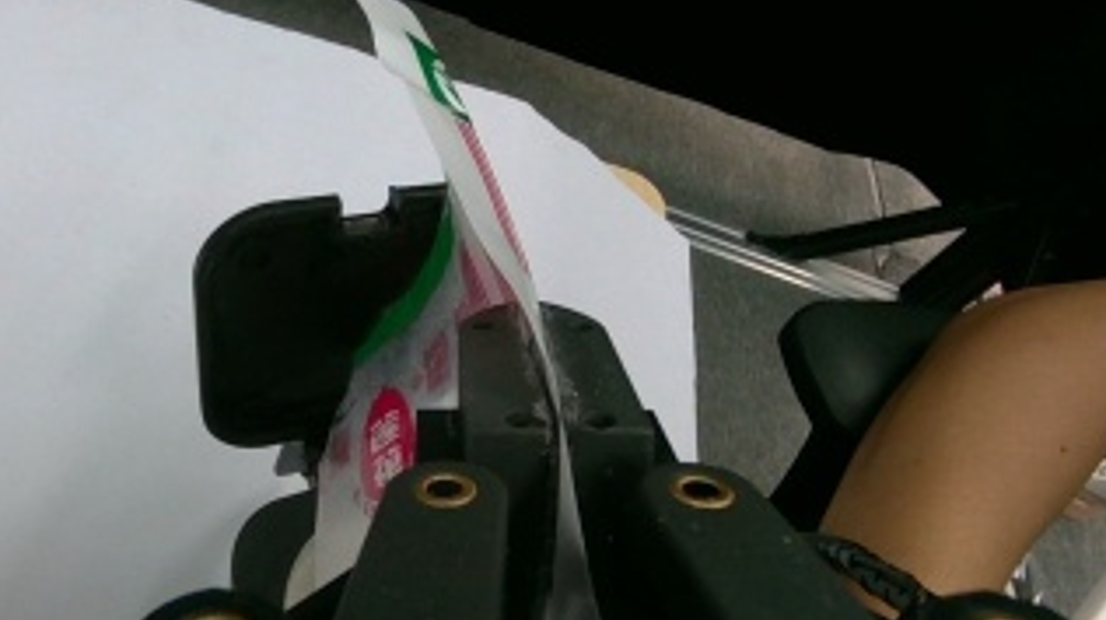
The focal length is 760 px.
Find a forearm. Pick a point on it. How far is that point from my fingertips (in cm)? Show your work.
Where the fingertips would meet: at (522, 369), depth ≈ 11.4 cm
Forearm: at (1013, 408), depth ≈ 32.9 cm
Forward = object depth − fingertip depth = 32.9 − 11.4 = 21.5 cm
Right of the fingertips ≈ 23.2 cm
Down from the fingertips ≈ 3.1 cm
Straight-line distance = √(forward² + right² + down²) = √(21.5² + 23.2² + 3.1²) = 31.8 cm
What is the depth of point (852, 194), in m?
1.591
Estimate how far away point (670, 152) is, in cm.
149.8
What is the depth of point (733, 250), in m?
1.374
